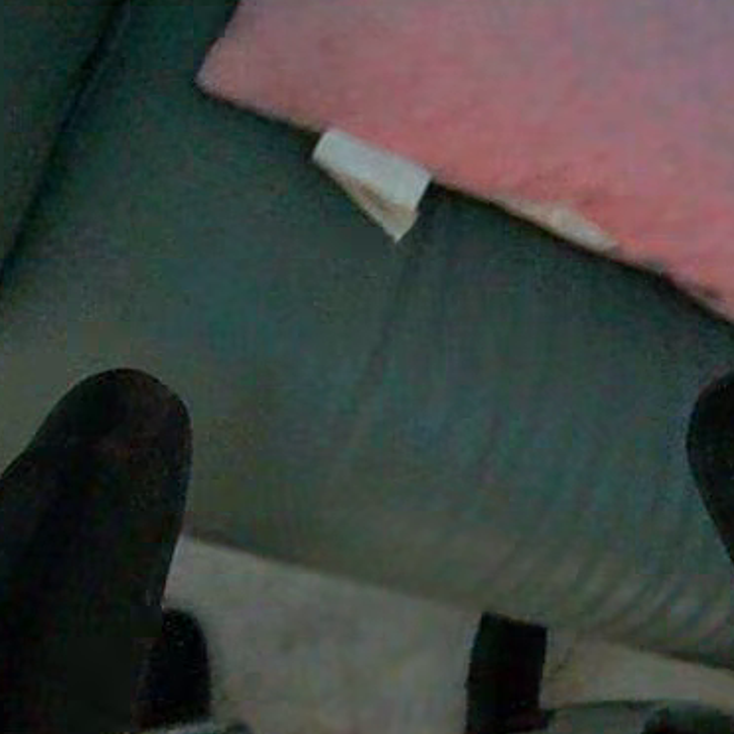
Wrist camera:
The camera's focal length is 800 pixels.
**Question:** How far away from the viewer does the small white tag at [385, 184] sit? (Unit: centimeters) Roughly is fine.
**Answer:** Its depth is about 32 cm.

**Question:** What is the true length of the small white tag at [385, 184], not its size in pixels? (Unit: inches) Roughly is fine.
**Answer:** Somewhere around 2 in.

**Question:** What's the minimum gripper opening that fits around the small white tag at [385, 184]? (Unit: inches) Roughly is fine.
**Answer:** roughly 1 in

